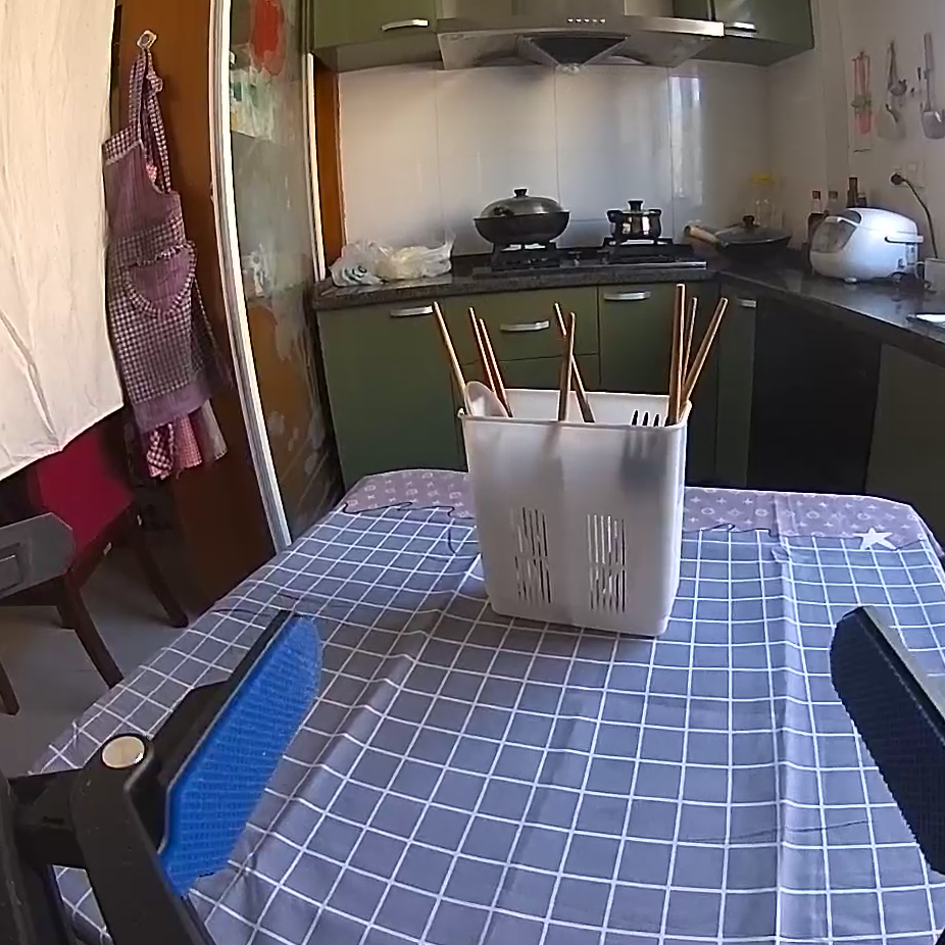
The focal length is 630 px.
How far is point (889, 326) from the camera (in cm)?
105.9
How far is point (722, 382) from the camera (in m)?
2.03
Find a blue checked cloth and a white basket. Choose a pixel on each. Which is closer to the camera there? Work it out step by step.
Blue checked cloth: pixel (530, 858), depth: about 26.1 cm
White basket: pixel (575, 503), depth: about 39.7 cm
Compare the depths: 26.1 < 39.7
Closer: blue checked cloth
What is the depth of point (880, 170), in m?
1.73
